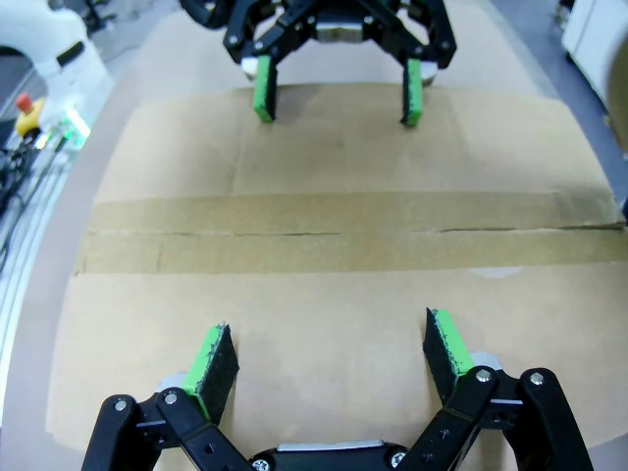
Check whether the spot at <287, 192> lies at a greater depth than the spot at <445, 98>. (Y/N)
N
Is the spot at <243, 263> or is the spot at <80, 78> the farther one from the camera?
The spot at <80, 78>
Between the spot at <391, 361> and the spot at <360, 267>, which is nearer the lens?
The spot at <391, 361>
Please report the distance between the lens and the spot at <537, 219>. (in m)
Approx. 0.175 metres
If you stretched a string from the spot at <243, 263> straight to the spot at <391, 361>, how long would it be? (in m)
Approx. 0.083 metres
